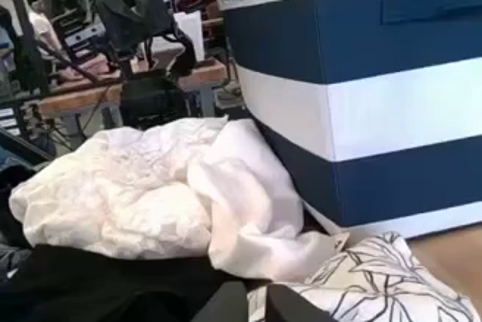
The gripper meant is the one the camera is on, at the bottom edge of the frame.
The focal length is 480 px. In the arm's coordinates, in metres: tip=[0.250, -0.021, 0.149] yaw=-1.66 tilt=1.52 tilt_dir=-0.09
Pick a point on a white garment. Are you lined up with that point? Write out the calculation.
White garment: at (138, 187)
Spot straight below the gripper: below the picture
Offset right in the picture ≈ -0.106 m
Offset up in the picture ≈ 0.415 m
Picture right, in the arm's axes = (cos(yaw), sin(yaw)) = (cos(-1.66), sin(-1.66)) = (-0.089, -0.996)
Picture up, in the arm's axes = (-sin(yaw), cos(yaw)) = (0.996, -0.089)
Move = offset right * picture right + offset up * picture up = -0.106 * (-0.089, -0.996) + 0.415 * (0.996, -0.089) = (0.423, 0.069) m
Target = tip + move = (0.250, -0.021) + (0.423, 0.069) = (0.673, 0.048) m
Length of the move = sqrt(0.423^2 + 0.069^2) = 0.429 m
Lined up (within 0.02 m)? 0.429 >= 0.02, so no
